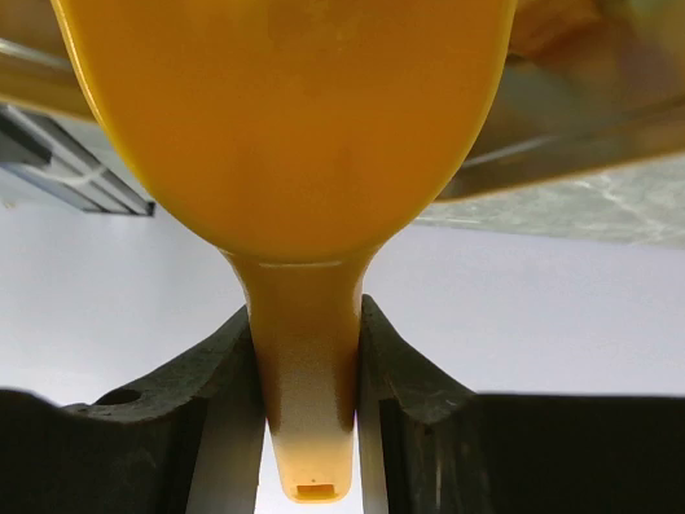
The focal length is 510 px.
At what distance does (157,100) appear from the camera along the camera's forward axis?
0.081 meters

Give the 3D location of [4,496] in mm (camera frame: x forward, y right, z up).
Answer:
(33, -22, -16)

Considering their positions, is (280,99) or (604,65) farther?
(604,65)

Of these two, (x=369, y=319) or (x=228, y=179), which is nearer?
(x=228, y=179)

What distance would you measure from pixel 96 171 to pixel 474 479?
1.325 feet

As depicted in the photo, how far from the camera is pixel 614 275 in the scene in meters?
0.564

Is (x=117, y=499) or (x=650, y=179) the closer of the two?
(x=117, y=499)

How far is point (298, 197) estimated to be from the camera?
0.091m

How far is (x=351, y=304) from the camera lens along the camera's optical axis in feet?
0.355

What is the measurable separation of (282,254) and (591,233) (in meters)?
0.456

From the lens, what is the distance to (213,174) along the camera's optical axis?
8.8 cm

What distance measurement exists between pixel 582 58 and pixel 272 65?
105 mm

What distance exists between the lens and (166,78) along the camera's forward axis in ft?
0.260

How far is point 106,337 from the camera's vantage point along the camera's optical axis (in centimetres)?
51.0

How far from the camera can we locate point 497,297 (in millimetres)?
549

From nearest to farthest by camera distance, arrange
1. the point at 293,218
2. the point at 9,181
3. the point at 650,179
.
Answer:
the point at 293,218
the point at 650,179
the point at 9,181

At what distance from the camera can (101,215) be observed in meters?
0.526

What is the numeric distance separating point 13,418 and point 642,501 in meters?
0.040

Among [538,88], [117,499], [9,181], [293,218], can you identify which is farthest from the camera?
[9,181]

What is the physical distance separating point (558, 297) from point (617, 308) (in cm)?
6.8

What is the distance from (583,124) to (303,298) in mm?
94

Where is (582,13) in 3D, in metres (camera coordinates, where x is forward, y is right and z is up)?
(0.137, 0.065, 0.066)

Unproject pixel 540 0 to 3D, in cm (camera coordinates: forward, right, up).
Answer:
(13.3, 5.2, 6.8)
